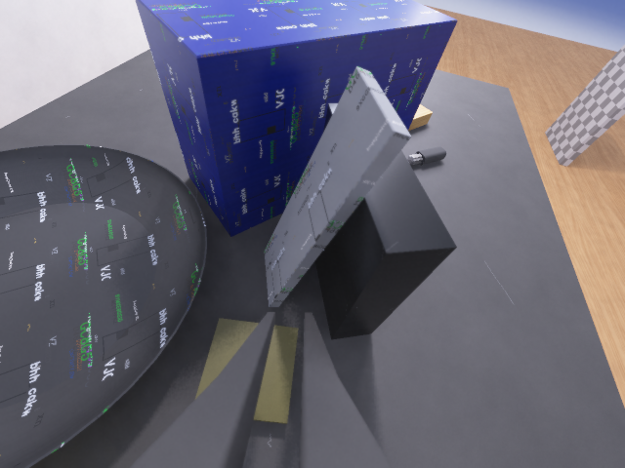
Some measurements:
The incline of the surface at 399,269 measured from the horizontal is 90 deg.
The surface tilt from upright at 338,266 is 0 deg.
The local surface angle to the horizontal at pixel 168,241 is 26 deg.
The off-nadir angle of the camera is 37 deg.
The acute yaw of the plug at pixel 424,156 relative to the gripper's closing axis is 26 deg.
